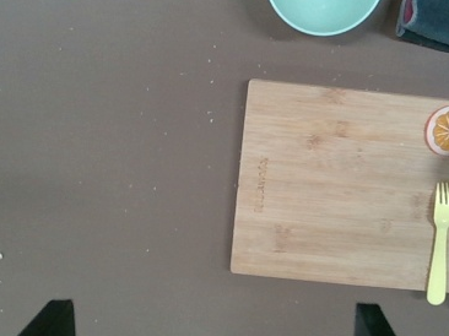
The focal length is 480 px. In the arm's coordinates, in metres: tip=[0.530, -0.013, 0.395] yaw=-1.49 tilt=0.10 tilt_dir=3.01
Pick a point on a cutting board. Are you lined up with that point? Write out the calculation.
Cutting board: pixel (341, 171)
Where the gripper would land: (244, 122)
Error right in the image ≈ 0.112 m
Error up in the image ≈ -0.059 m
Image right, in the arm's axes = (cos(yaw), sin(yaw)) = (cos(-1.49), sin(-1.49)) = (0.081, -0.997)
Image up, in the arm's axes = (-sin(yaw), cos(yaw)) = (0.997, 0.081)
Move = error right × image right + error up × image up = 0.112 × (0.081, -0.997) + (-0.059) × (0.997, 0.081) = (-0.050, -0.116) m
Goal = tip + move = (0.530, -0.013) + (-0.050, -0.116) = (0.480, -0.129) m
Distance to move = √((-0.050)² + (-0.116)²) = 0.126 m
Lined up (within 0.02 m)? 0.126 ≥ 0.02, so no
